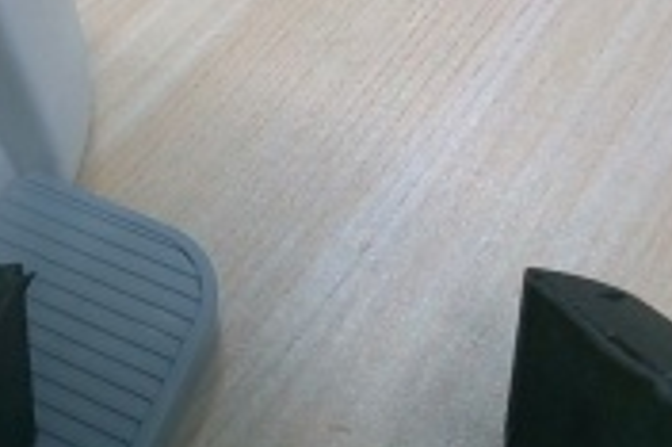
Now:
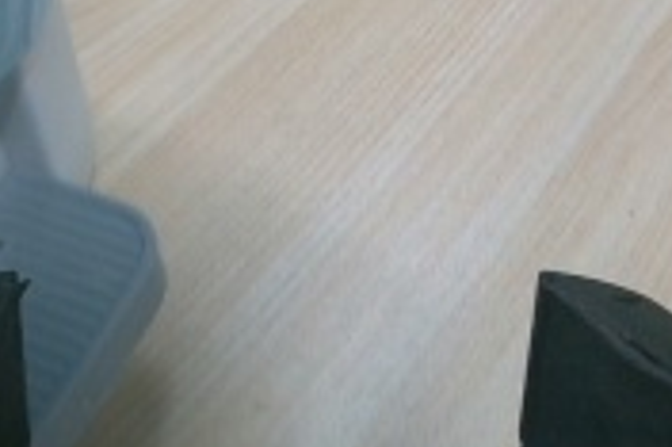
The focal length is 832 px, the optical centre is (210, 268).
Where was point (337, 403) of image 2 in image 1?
[448, 416]
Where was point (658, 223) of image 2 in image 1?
out of view
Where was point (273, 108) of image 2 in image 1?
[326, 30]
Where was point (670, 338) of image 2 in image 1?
on the gripper
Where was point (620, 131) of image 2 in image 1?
out of view
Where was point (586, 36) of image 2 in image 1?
out of view
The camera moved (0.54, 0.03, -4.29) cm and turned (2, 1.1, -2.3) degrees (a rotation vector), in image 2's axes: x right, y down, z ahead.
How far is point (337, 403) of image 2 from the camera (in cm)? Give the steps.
Match in image 1: (448, 416)
Lens distortion: small
With the camera's turn undone = (448, 416) rotated by (-2, -1.1, 2.3) degrees = (426, 454)
Disparity in x = 426 - 337 = 89 px
Pixels from centre = 426 - 210 = 216 px
Depth = (focal length * move right - pixels from centre * move ahead) / disparity = (832 * 0.54 - 216 * (-4.29)) / 89 = (449.28 - (-926.64)) / 89 = 1375.92 / 89 = 15.5 cm
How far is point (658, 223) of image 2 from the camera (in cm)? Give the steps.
Match in image 1: out of view, so can't triangulate
Depth by eye ~ 17.2 cm
